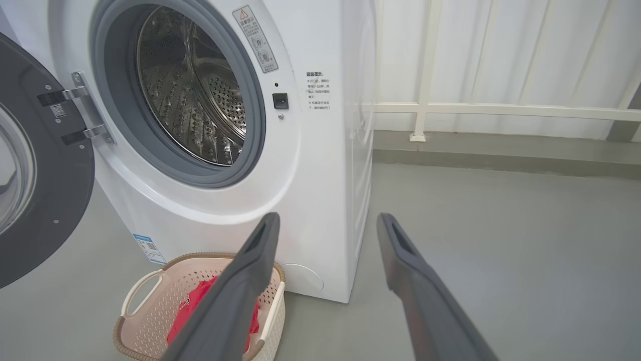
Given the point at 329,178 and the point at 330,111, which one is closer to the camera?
the point at 330,111

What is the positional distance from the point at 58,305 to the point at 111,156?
450 mm

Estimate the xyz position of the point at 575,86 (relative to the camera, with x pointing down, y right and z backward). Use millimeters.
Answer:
(-339, 918, -842)

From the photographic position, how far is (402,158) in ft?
3.27

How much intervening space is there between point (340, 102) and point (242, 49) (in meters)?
0.15

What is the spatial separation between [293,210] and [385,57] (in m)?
0.80

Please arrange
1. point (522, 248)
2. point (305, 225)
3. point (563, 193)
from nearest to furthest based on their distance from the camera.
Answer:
point (305, 225)
point (522, 248)
point (563, 193)

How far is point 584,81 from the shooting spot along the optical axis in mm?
823

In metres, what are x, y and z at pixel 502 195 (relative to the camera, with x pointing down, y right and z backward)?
(0.052, 0.608, -0.814)

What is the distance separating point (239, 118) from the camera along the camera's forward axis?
28.16 inches

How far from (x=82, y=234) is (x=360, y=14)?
109.9 centimetres

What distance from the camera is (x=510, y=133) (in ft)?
3.35

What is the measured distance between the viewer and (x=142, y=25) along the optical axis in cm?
39.0

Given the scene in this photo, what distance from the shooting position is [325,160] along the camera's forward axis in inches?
13.59

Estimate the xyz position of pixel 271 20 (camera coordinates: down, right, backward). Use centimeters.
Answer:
(-18.7, -5.8, -28.2)

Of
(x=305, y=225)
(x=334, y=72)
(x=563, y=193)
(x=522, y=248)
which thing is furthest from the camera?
(x=563, y=193)

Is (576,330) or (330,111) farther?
(576,330)

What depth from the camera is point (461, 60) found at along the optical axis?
0.90 m

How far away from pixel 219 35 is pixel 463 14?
901 millimetres

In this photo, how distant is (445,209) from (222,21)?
76.5 centimetres

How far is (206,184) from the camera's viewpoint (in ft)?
1.52

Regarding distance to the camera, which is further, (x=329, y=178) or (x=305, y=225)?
(x=305, y=225)

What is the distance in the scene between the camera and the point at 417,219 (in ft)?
2.46
